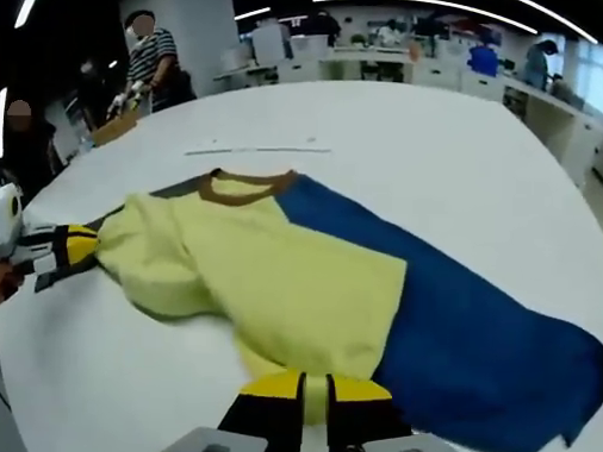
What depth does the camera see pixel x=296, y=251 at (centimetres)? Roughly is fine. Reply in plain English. Pixel x=296, y=251 is at a depth of 18 centimetres.
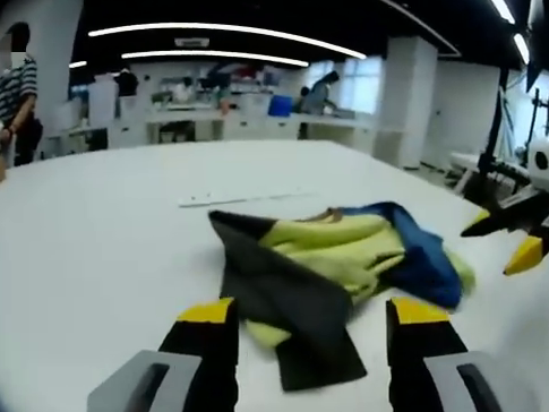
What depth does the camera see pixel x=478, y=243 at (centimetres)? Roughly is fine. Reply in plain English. Pixel x=478, y=243 is at a depth of 33 centimetres.
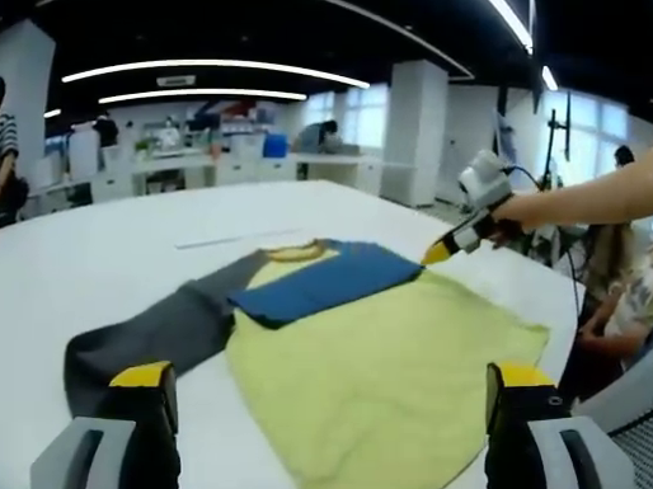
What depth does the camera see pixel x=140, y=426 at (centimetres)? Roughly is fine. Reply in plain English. Pixel x=140, y=426 is at a depth of 5 centimetres.
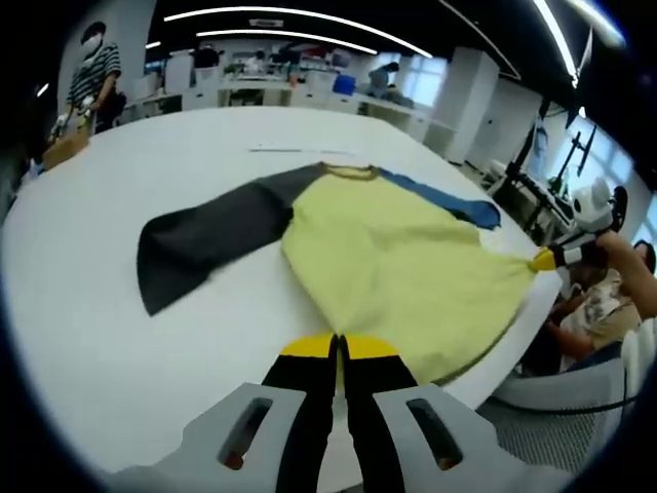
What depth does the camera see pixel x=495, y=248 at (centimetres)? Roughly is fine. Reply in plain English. Pixel x=495, y=248 is at a depth of 37 centimetres.
